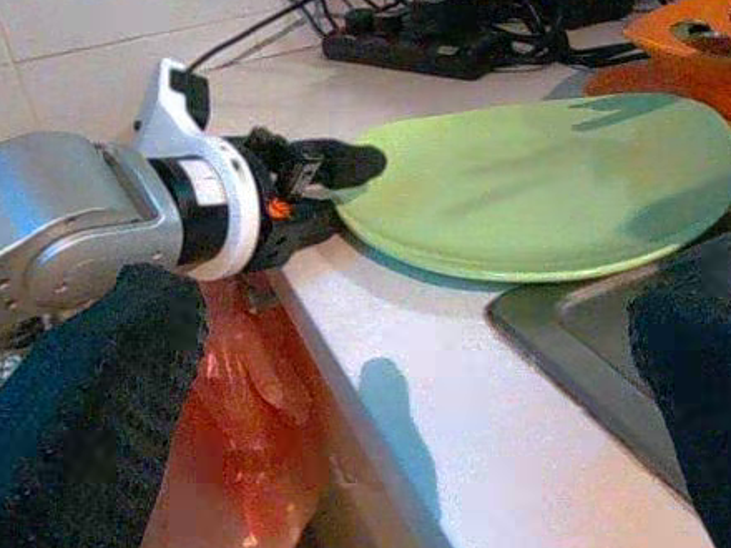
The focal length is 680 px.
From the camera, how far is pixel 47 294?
23.4 cm

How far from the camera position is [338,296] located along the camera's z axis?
0.33 meters

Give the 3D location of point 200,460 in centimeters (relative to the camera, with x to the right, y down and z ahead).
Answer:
(-11.7, 13.2, 48.3)

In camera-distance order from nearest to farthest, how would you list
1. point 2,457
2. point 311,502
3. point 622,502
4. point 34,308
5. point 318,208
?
point 2,457 → point 622,502 → point 34,308 → point 318,208 → point 311,502

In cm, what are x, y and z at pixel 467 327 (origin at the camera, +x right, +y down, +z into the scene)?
(4.3, 2.3, 28.5)

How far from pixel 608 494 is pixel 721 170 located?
211 millimetres

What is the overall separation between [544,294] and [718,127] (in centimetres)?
17.2

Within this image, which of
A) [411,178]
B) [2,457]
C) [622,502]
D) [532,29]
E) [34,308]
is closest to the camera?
[2,457]

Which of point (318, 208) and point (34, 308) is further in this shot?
point (318, 208)

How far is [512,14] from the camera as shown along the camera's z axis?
25.69 inches

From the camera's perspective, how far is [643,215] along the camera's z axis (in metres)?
0.32

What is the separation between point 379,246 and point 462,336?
0.08 meters

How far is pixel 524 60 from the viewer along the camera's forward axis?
0.61 metres

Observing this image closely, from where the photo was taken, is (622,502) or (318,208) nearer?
(622,502)

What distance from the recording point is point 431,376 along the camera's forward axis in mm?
263

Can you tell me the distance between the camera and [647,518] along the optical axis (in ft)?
0.63

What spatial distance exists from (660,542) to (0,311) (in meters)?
0.22

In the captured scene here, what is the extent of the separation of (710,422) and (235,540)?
0.46m

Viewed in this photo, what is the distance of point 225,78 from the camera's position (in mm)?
774

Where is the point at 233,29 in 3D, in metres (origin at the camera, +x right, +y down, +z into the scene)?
(-0.159, -0.293, 0.785)

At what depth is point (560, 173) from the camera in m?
0.38

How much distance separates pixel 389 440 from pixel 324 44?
617 millimetres

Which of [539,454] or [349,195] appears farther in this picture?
[349,195]
